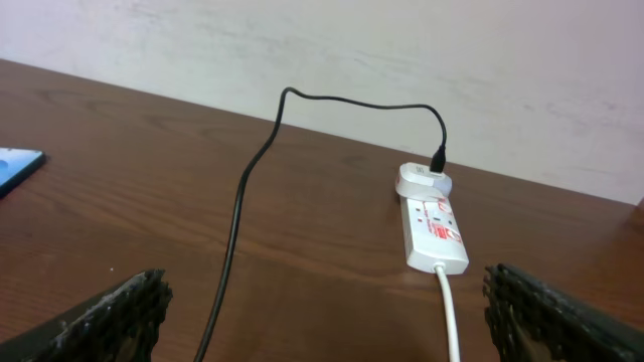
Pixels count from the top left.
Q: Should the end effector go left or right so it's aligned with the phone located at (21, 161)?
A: left
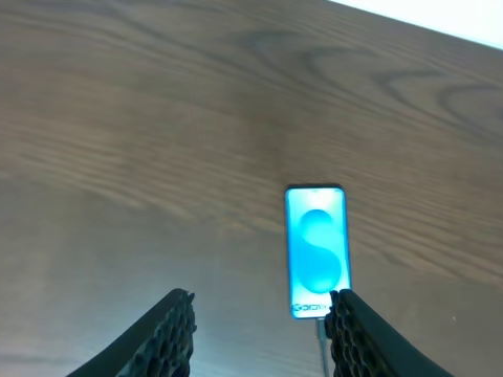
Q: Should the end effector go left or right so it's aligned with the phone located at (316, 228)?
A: right
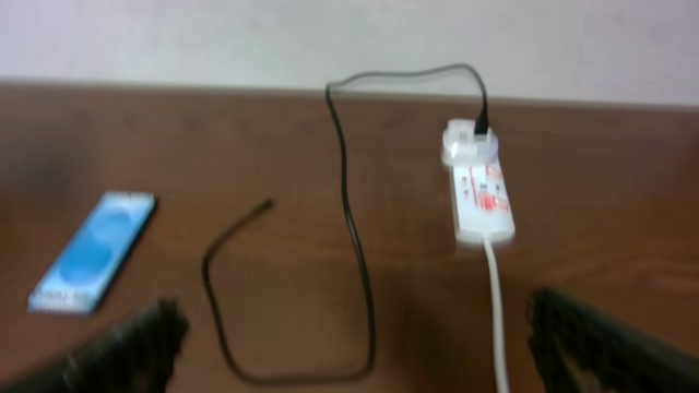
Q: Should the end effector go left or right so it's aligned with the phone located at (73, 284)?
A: left
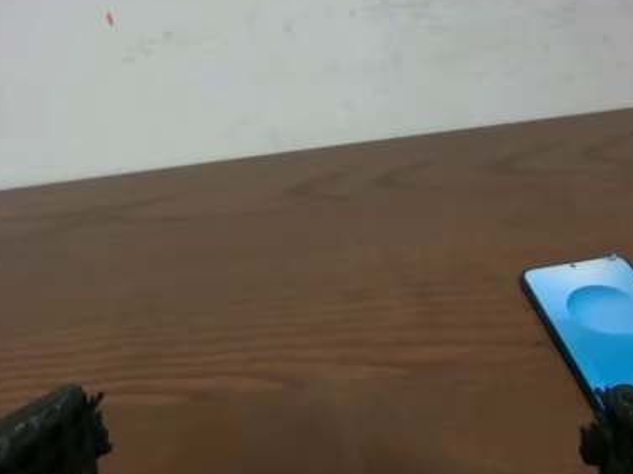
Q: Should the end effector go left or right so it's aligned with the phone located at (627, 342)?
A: right
